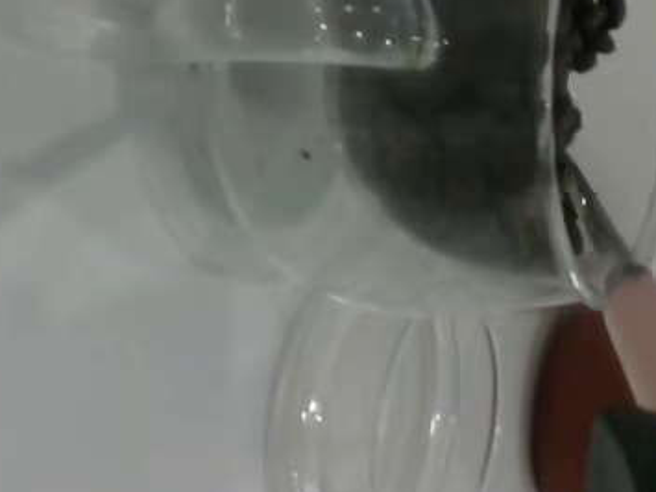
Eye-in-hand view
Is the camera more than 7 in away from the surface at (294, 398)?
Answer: yes
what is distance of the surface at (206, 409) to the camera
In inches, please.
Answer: Maybe 9.6 in.
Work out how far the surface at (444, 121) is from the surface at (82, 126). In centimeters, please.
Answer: Close to 6.5 cm.
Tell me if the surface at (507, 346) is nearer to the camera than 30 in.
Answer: yes
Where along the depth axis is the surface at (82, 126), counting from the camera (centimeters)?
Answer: Approximately 20.4 cm.
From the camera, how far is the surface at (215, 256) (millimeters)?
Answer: 243 mm or so.
